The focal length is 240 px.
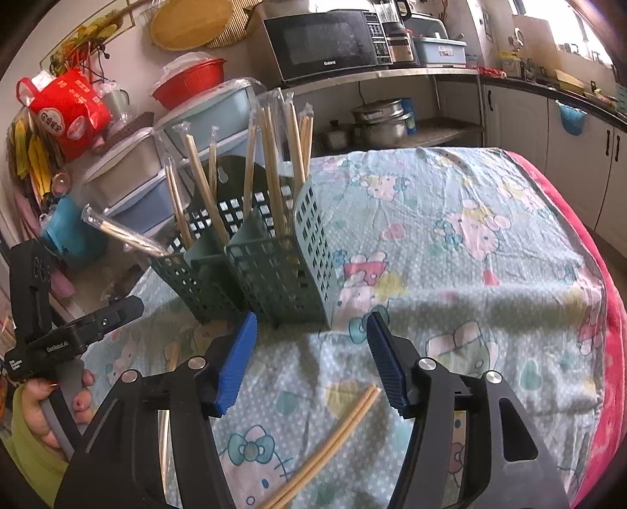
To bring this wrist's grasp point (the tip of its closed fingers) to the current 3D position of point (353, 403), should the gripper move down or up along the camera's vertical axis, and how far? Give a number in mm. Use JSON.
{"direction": "down", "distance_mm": 76}

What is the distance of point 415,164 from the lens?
426 millimetres

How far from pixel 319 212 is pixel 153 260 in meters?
0.178

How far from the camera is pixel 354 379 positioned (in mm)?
175

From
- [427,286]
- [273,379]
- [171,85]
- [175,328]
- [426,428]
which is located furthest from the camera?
[171,85]

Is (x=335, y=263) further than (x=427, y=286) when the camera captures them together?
Yes

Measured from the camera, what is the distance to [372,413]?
5.81 inches

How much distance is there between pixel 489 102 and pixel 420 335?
144.9 centimetres

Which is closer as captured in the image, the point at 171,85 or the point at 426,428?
the point at 426,428

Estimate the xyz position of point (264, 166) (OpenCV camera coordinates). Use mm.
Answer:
(-42, -81, 203)

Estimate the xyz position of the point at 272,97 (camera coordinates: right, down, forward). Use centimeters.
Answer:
(-3.2, -13.5, 16.9)

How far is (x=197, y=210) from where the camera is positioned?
24.8 cm

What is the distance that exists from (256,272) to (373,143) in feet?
2.968

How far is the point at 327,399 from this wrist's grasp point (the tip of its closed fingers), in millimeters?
86

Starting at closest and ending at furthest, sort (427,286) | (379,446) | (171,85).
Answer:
(379,446) → (427,286) → (171,85)

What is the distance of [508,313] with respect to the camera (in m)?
0.154

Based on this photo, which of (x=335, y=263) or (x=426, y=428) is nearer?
(x=426, y=428)

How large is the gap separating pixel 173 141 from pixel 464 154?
2.740 feet

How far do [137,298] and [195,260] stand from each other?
0.208 ft

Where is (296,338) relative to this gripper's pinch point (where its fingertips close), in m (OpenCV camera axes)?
(-0.015, 0.041, 0.091)

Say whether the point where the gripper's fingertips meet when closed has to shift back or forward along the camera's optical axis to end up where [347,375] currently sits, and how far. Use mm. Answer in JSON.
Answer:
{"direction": "forward", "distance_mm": 50}

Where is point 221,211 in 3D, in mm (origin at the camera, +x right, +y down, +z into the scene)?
(-95, -49, 242)

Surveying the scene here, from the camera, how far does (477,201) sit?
290 mm

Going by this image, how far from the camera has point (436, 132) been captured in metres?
0.987

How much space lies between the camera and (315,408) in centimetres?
16.4

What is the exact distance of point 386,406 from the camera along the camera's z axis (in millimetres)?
149

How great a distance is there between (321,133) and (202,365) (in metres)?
1.101
